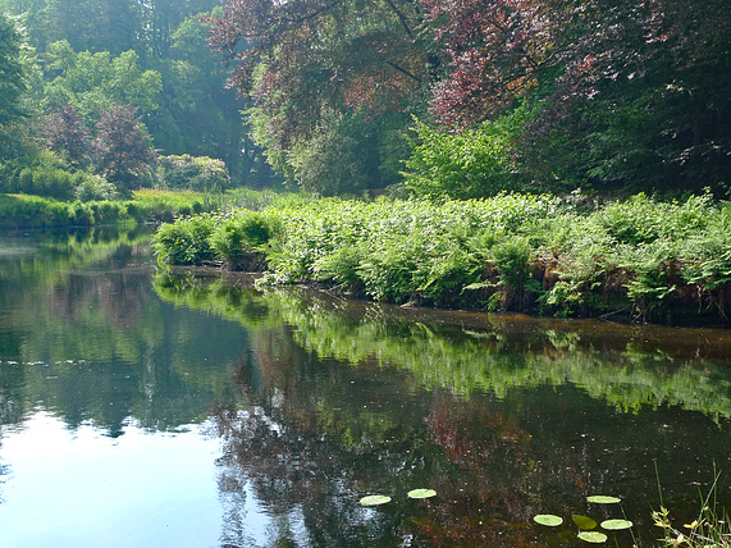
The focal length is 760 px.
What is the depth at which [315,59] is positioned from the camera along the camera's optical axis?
80.8 feet

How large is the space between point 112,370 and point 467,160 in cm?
1059

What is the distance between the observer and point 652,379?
24.6 ft

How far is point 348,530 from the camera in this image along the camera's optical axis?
425cm

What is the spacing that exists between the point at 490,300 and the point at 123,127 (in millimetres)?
41276

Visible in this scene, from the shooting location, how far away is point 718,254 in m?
9.29

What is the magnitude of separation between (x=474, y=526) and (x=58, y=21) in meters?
82.2

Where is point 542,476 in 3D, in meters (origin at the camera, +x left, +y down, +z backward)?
(-1.15, 1.33, -4.97)

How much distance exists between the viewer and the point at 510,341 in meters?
9.54

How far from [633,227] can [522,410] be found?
5206 mm

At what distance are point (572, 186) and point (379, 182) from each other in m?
16.3

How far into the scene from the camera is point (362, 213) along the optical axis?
599 inches

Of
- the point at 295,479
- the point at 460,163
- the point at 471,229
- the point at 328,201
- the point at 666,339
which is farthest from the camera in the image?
the point at 328,201

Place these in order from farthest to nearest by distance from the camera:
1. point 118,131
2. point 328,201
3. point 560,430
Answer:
1. point 118,131
2. point 328,201
3. point 560,430

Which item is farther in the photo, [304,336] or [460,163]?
[460,163]

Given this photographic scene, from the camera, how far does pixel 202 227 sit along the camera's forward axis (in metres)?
19.9

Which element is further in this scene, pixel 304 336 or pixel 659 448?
pixel 304 336

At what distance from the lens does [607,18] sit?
13.4m

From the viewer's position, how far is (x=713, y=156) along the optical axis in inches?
536

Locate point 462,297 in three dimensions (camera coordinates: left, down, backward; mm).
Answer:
(-1562, 380, -12202)

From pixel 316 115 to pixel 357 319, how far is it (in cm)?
1509

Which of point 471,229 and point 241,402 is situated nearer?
point 241,402

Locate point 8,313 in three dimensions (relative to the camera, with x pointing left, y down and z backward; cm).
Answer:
(567, 62, -1210)
